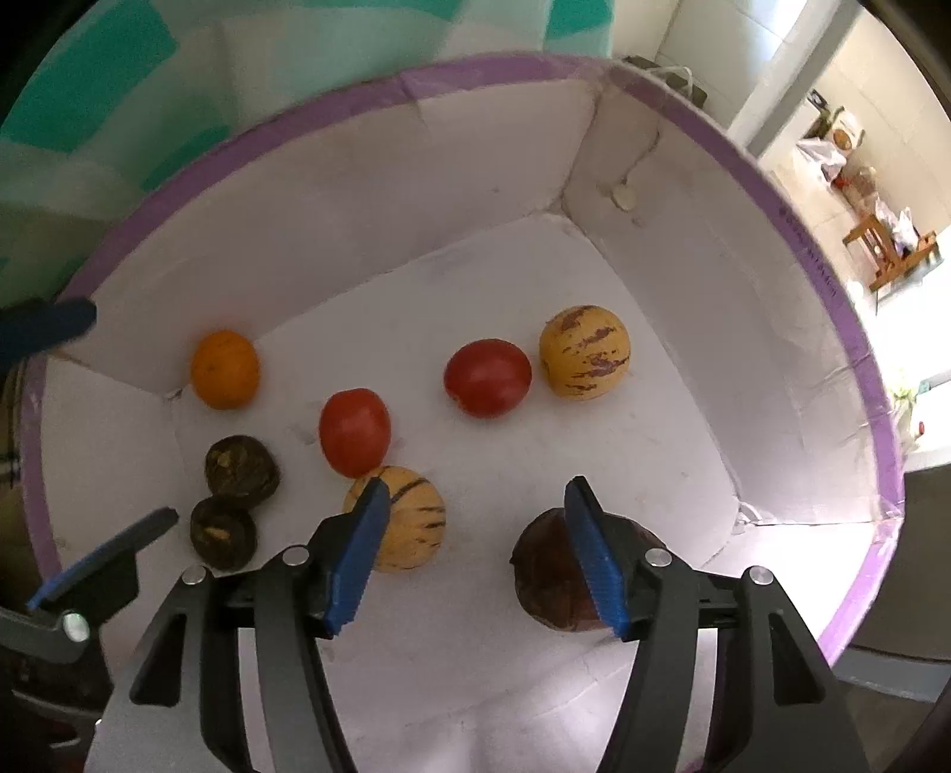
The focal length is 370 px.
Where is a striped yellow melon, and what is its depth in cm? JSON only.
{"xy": [586, 345], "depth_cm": 14.7}
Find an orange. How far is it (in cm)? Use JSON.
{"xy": [226, 368], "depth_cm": 14.7}
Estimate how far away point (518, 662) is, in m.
0.148
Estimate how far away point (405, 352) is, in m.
0.184
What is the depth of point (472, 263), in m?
0.198
